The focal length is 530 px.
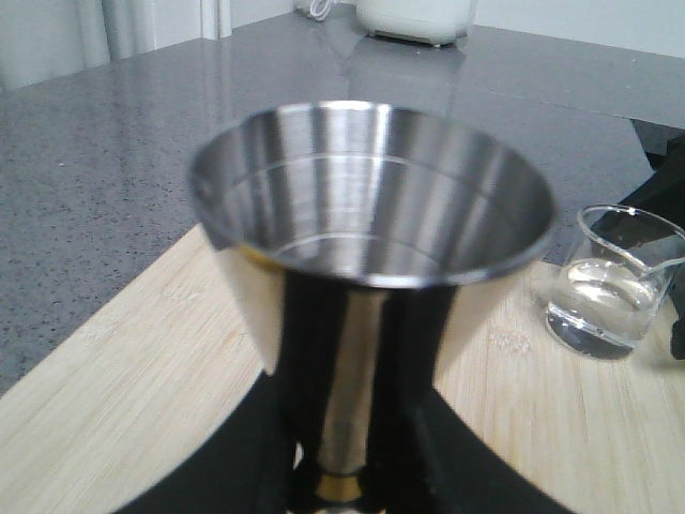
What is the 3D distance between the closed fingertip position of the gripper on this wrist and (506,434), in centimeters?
12.5

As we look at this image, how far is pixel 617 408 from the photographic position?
0.230 meters

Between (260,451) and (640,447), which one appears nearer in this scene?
(260,451)

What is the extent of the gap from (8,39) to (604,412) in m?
0.612

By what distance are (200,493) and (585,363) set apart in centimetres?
23.4

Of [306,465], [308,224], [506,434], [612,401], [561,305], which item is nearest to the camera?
[306,465]

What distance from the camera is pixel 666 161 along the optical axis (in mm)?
303

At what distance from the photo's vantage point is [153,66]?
25.90 inches

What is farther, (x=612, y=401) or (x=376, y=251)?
(x=612, y=401)

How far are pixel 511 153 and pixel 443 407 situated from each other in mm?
40

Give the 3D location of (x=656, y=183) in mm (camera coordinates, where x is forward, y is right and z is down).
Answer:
(290, 171, -28)

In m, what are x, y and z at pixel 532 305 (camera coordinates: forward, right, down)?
(0.289, 0.103, 0.038)

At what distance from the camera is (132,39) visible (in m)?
0.693

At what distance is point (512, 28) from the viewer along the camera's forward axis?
1.232m

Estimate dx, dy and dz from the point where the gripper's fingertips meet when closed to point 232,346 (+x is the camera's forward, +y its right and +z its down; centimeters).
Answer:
(12.0, -4.9, 1.6)

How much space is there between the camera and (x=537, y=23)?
47.75 inches

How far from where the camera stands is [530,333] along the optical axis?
10.53 inches

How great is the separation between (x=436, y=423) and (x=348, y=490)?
0.020m

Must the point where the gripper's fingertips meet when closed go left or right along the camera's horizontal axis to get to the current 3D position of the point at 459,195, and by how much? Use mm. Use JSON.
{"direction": "right", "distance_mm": 20}

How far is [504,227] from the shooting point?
0.266 feet

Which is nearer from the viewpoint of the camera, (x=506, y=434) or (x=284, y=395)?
(x=284, y=395)

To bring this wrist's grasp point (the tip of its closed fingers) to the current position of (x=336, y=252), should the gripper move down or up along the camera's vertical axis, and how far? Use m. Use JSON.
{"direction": "up", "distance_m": 0.030}

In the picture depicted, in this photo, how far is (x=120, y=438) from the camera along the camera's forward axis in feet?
0.625

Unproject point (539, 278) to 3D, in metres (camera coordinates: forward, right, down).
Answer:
(0.314, 0.117, 0.026)

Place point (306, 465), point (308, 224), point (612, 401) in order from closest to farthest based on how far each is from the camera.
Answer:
point (306, 465) → point (308, 224) → point (612, 401)

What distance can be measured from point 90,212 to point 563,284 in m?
0.293

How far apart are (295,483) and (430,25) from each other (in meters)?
0.976
